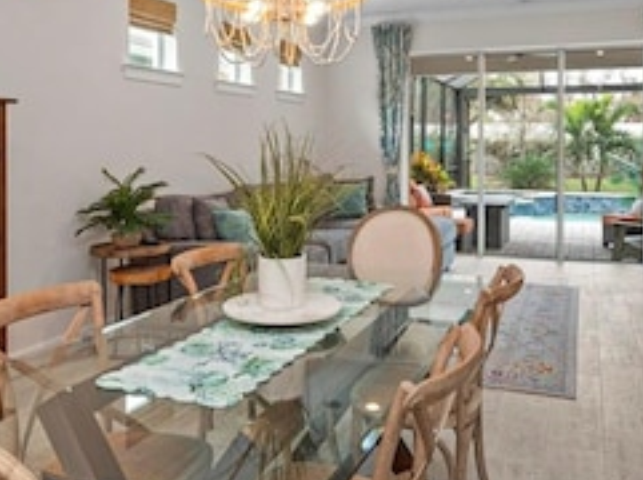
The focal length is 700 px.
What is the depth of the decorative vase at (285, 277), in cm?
227.0
